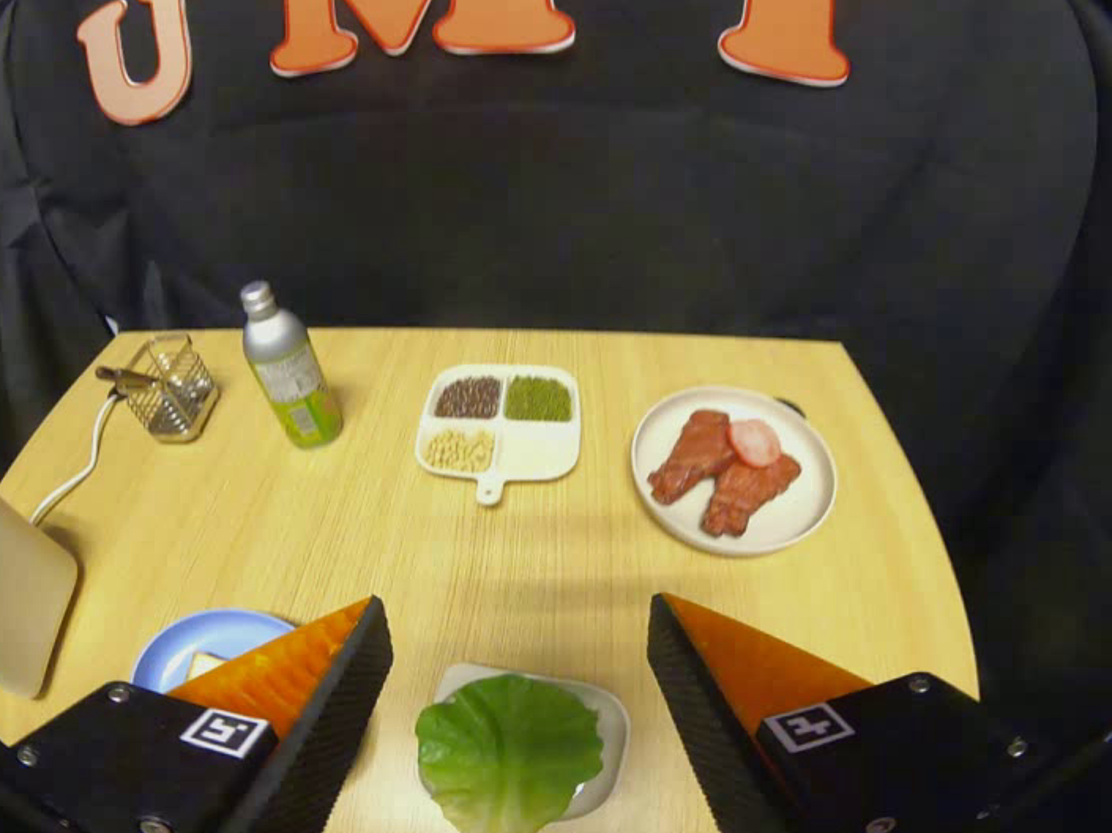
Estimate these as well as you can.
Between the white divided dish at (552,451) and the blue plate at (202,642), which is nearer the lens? The blue plate, I think.
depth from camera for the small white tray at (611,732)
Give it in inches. 11.0 inches from the camera.
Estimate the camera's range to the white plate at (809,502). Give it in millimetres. The camera is 409 millimetres from the white plate at (809,502).
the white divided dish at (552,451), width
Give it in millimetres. Approximately 162 millimetres.
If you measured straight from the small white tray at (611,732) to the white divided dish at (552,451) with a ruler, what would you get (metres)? Close to 0.292 metres.
